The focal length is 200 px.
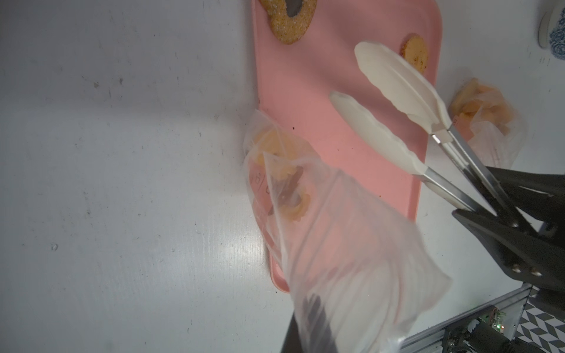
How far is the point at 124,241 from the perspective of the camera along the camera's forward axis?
175 mm

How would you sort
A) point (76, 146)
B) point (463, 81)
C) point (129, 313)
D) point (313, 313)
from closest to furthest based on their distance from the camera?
1. point (313, 313)
2. point (76, 146)
3. point (129, 313)
4. point (463, 81)

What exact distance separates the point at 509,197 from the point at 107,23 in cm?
35.7

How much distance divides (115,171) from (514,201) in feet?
1.153

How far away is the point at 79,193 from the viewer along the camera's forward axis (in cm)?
15.7

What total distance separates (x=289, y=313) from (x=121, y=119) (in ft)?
0.888

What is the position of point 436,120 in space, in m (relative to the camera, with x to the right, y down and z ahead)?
(0.104, -0.045, 0.147)

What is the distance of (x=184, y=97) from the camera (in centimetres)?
16.8

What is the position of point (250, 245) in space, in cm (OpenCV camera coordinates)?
(-5.0, 6.4, 22.3)

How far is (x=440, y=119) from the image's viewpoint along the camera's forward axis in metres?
0.144

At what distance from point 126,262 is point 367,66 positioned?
0.861 feet

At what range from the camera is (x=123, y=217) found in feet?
0.562

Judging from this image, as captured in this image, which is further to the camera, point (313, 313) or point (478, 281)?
point (478, 281)

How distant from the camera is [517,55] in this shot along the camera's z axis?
12.92 inches

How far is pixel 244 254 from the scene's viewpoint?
223mm

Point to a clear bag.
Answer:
[336, 244]

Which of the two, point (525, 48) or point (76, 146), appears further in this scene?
point (525, 48)

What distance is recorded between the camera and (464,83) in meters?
0.293
